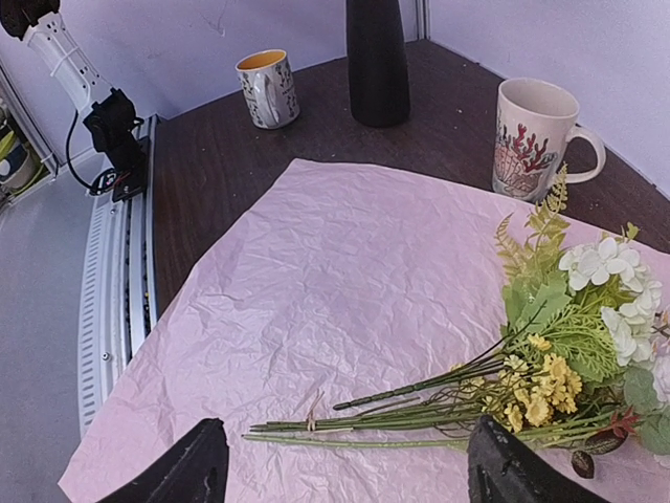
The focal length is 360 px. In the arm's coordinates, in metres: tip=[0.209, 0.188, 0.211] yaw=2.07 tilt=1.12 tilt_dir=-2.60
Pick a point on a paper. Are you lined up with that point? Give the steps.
Paper: pixel (354, 285)
Where the gripper would land if it went straight down: (370, 479)
Offset right in the picture ≈ -0.007 m
Offset up in the picture ≈ 0.187 m
Picture right, in the arm's axes = (cos(yaw), sin(yaw)) = (cos(2.07), sin(2.07)) = (-0.479, 0.878)
Picture up, in the arm's axes = (-sin(yaw), cos(yaw)) = (-0.878, -0.479)
Move = offset right × picture right + offset up × picture up = -0.007 × (-0.479, 0.878) + 0.187 × (-0.878, -0.479) = (-0.161, -0.096) m
Goal = tip + move = (0.209, 0.188) + (-0.161, -0.096) = (0.048, 0.092) m
Distance to move = √((-0.161)² + (-0.096)²) = 0.187 m
Lined up (within 0.02 m)? 0.187 ≥ 0.02, so no
